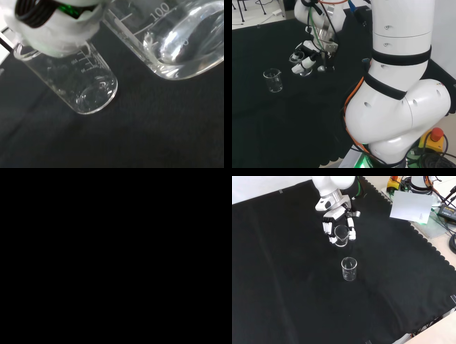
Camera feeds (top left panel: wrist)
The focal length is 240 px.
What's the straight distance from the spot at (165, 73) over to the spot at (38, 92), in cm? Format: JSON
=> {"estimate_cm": 19.9}
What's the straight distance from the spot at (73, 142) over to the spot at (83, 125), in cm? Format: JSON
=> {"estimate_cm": 2.1}
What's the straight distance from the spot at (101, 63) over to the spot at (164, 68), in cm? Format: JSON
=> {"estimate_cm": 6.7}
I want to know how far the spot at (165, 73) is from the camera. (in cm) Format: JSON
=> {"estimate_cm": 24.2}
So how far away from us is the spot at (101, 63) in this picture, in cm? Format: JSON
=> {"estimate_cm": 25.4}
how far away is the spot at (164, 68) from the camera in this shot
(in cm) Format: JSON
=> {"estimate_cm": 24.1}
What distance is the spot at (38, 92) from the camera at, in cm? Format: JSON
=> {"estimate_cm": 35.2}
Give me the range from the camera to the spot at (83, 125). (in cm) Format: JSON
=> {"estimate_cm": 25.6}
